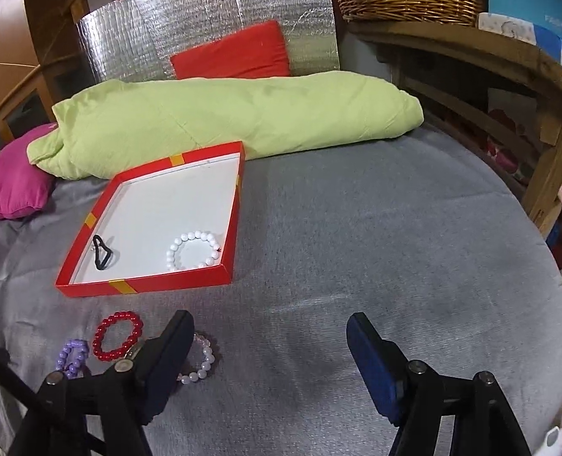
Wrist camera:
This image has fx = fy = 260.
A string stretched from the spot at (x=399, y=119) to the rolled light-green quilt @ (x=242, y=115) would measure 10.6 inches.
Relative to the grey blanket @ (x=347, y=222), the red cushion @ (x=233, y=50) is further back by 17.6 inches.
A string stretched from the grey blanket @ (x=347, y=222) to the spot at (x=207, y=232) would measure 6.6 inches.
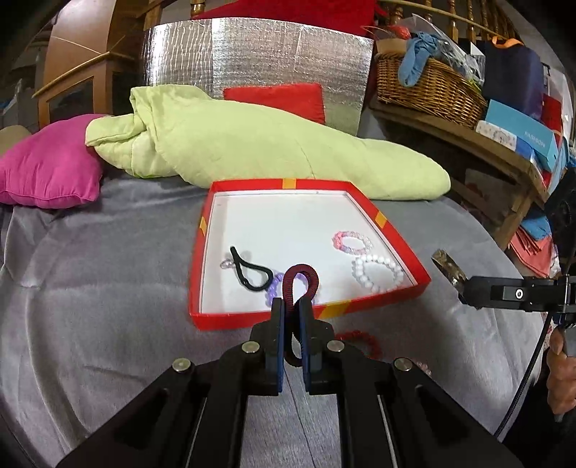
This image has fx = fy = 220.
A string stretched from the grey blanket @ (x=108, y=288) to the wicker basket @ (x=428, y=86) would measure 37.7 inches.
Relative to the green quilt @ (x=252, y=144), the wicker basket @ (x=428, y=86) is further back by 5.3 inches.
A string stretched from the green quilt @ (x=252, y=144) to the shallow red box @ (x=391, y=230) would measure 10.4 inches.
